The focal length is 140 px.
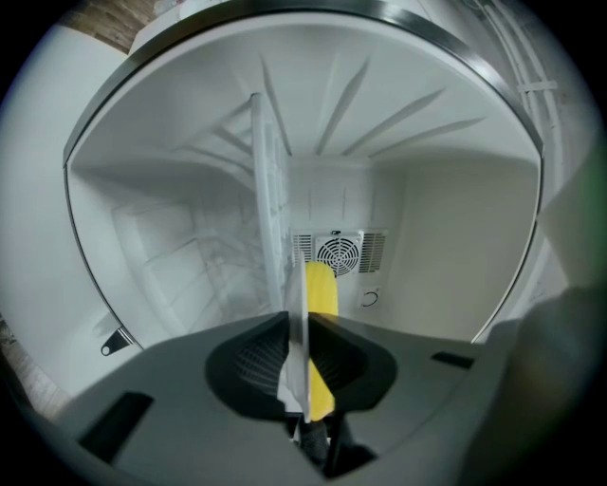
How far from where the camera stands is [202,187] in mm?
206

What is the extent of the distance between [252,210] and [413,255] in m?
0.298

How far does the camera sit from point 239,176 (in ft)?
0.696

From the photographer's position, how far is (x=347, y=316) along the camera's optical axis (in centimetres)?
31.7

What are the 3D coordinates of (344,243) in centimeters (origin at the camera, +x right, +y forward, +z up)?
(7.5, 25.3, -0.1)

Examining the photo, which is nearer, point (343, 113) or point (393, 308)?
point (343, 113)

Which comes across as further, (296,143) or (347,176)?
(347,176)

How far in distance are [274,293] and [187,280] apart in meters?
0.180

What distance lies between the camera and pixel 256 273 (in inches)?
11.10

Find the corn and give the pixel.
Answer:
[322, 290]

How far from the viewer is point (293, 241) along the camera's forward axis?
258 millimetres

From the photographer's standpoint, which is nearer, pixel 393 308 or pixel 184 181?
pixel 184 181

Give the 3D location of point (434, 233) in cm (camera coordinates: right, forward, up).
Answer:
(20.0, 17.2, 1.5)

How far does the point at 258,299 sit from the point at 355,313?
236mm

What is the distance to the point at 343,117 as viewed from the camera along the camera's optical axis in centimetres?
7.5

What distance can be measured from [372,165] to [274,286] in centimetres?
23.5

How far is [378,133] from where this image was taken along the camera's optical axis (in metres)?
0.094

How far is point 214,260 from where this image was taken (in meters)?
0.255
